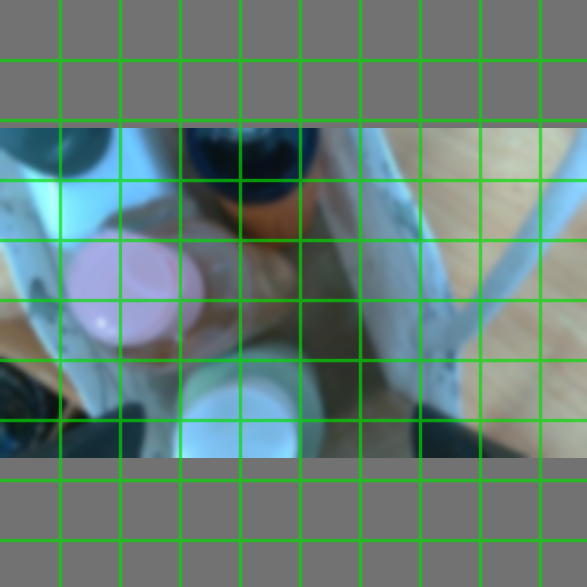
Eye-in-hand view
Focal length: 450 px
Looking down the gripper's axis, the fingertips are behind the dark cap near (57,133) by 0.06 m.
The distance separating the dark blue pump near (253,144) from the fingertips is 0.09 m.
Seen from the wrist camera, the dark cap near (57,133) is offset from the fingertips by 0.07 m left.
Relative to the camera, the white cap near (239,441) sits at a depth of 0.17 m.
